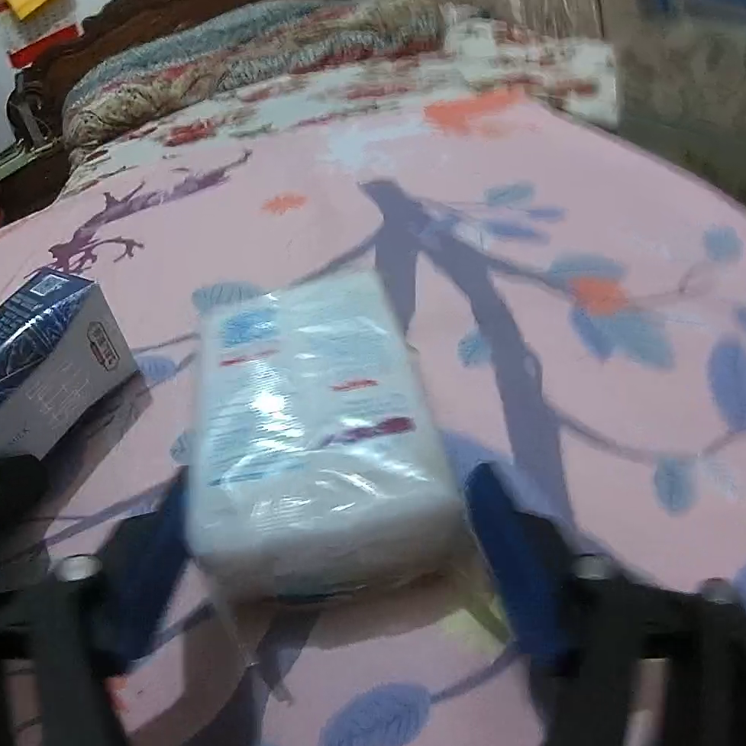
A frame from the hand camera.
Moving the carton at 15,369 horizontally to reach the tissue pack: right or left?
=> Right.
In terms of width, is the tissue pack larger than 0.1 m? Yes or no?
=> No.
